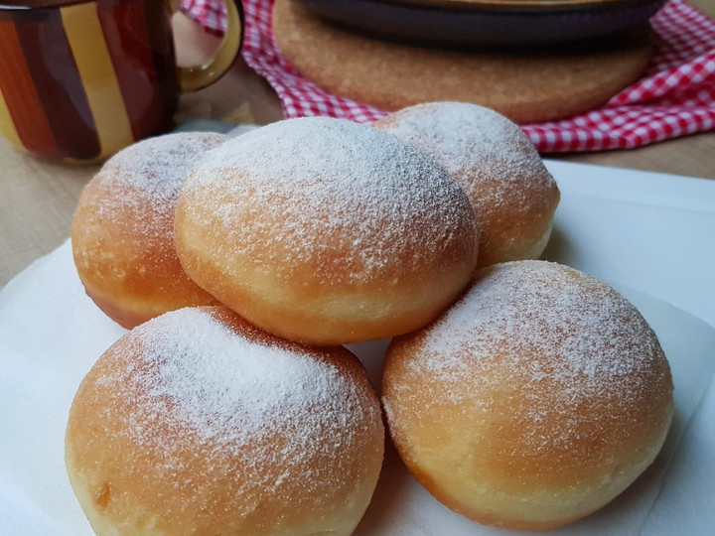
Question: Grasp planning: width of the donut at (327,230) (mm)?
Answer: approx. 83 millimeters

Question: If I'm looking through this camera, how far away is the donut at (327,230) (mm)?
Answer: approx. 261 millimeters

